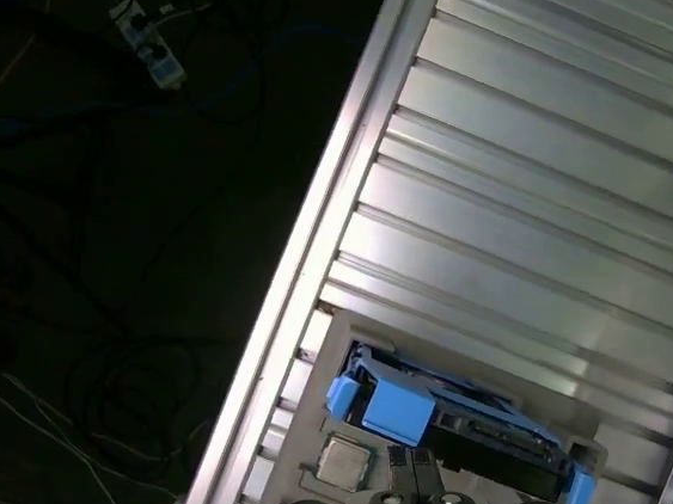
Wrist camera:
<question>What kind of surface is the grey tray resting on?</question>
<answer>A ridged, silver metal surface</answer>
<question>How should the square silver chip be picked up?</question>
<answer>Grip it gently by its edges and avoid touching the contacts underneath.</answer>
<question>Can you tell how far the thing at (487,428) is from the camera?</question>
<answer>Judging by eye, the thing at (487,428) is 0.207 m from the camera.</answer>
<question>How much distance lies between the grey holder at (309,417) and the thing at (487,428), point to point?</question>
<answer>Measured in 3D, the distance from the grey holder at (309,417) to the thing at (487,428) is 0.175 m.</answer>
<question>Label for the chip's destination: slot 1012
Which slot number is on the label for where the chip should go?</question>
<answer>The label says the chip should go to slot 1012.</answer>
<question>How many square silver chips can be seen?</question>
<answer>Just one</answer>
